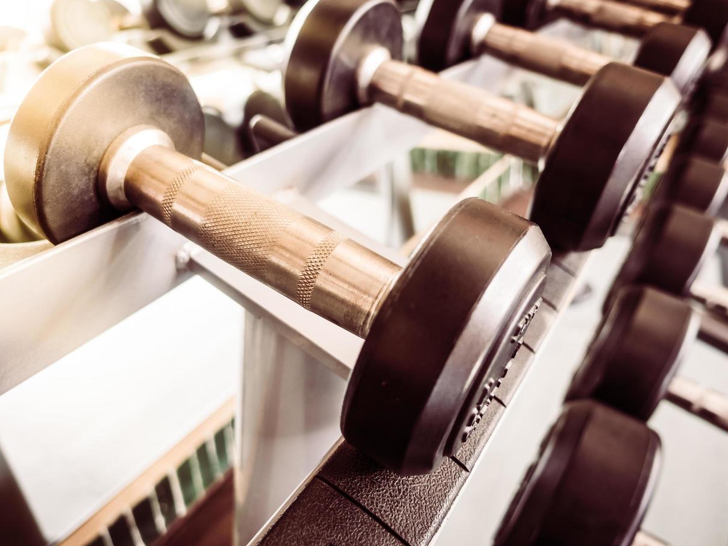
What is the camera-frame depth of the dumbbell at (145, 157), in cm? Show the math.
Edges: (13, 122), (508, 369)
Physical size parallel to the image plane ≈ 32.8 cm
Size in the image = √((508 - 13)² + (369 - 122)²) = 553 px
Focal length ≈ 550 px
Distance from the camera = focal length × physical size / size in the image = 550 × 32.8 / 553 = 32.6 cm
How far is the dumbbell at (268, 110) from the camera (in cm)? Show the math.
Edges: (257, 89), (257, 152)
Physical size parallel to the image plane ≈ 8.9 cm
Size in the image = 152 - 89 = 63 px
Distance from the camera = focal length × physical size / size in the image = 550 × 8.9 / 63 = 77.7 cm
